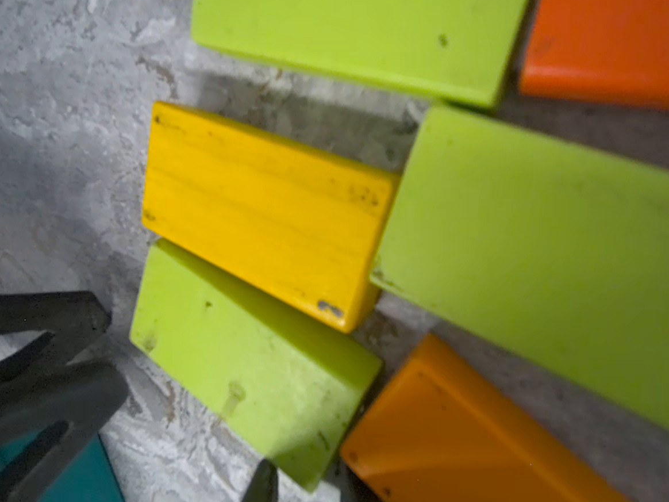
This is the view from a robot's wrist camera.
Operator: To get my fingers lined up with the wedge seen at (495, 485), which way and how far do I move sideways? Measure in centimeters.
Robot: 3.1 cm to the right.
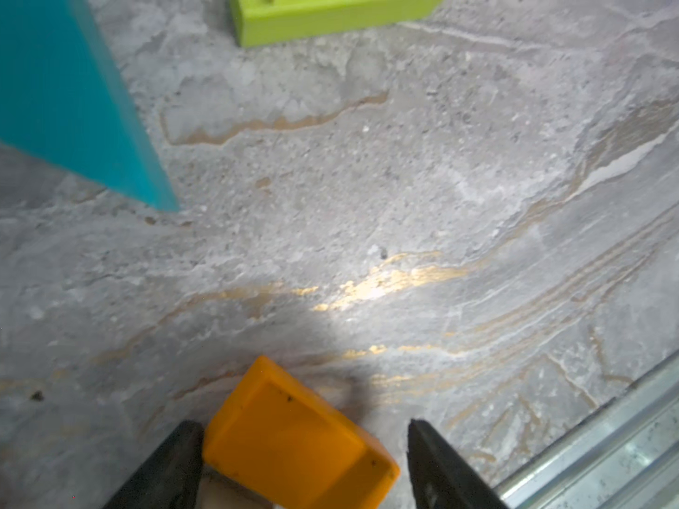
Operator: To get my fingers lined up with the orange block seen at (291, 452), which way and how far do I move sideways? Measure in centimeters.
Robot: 0.4 cm to the left.
